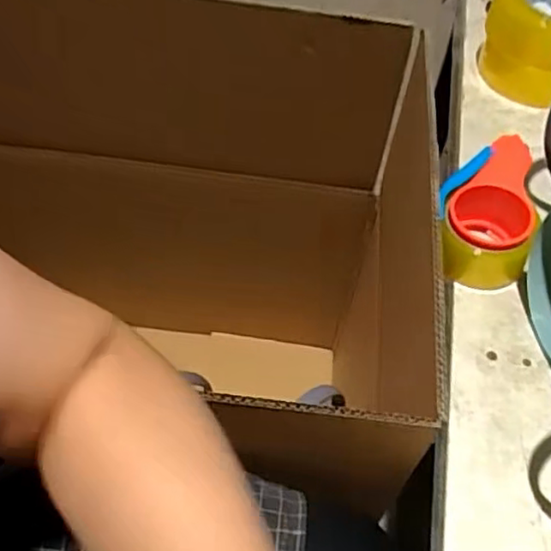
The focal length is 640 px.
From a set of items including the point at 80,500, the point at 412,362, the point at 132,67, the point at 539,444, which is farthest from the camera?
the point at 412,362

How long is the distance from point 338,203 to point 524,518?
0.606 metres

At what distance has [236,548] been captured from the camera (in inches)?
8.70

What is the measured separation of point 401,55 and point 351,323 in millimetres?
548

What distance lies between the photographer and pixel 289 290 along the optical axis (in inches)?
46.62

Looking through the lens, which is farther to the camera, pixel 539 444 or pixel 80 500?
pixel 539 444

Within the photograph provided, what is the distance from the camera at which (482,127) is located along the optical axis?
80.0cm

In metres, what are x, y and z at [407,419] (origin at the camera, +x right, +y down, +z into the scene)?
(0.093, 0.102, 0.441)

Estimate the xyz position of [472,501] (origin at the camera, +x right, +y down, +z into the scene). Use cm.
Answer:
(15.4, 17.6, 48.0)

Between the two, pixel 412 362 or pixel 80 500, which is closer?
pixel 80 500

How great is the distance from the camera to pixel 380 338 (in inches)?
47.65

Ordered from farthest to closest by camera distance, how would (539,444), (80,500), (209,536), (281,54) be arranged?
(281,54) > (539,444) > (80,500) > (209,536)

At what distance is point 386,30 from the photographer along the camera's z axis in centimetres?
75.5

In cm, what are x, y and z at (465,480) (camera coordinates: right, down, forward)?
(15.1, 16.3, 49.2)

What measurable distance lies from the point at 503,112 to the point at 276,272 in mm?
492

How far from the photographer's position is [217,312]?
1253mm

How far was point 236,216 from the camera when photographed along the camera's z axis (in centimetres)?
108.2

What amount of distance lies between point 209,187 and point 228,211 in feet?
0.198

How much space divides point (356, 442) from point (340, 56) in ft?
1.678

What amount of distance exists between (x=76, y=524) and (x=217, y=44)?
0.688 metres

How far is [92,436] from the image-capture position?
278 mm

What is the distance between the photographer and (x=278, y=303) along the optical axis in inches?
47.77

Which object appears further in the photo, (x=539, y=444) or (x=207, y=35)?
(x=207, y=35)
